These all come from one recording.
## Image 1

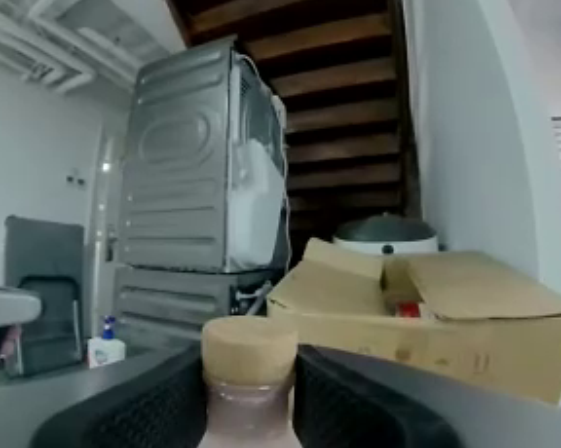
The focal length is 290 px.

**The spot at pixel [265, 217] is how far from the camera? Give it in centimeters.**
104.8 centimeters

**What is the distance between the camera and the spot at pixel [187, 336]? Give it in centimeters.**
87.9 centimeters

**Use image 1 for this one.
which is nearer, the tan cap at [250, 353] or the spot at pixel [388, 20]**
The tan cap at [250, 353]

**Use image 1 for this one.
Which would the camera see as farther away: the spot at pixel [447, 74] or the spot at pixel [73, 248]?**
The spot at pixel [73, 248]

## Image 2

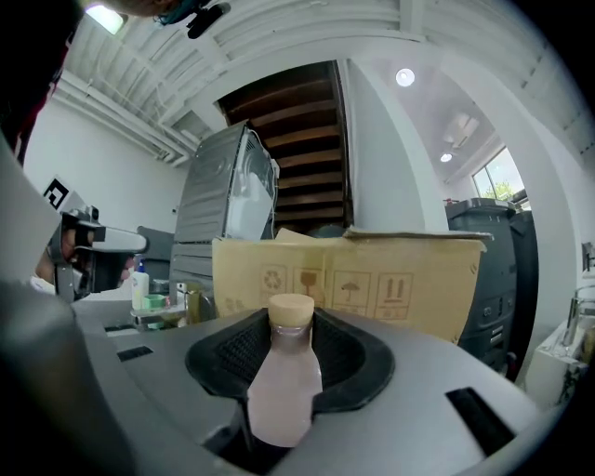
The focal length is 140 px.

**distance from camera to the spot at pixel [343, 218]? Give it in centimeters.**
202.5 centimeters

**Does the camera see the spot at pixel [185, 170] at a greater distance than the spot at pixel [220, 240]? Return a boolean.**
True

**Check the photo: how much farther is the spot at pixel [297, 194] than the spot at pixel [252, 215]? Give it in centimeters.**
121.8 centimeters

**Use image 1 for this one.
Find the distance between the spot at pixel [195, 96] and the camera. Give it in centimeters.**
95.6 centimeters

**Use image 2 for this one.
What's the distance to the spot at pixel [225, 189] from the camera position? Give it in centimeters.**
67.9 centimeters

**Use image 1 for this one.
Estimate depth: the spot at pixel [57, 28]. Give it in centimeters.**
132.8 centimeters

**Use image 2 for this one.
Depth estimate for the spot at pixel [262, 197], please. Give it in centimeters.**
87.9 centimeters

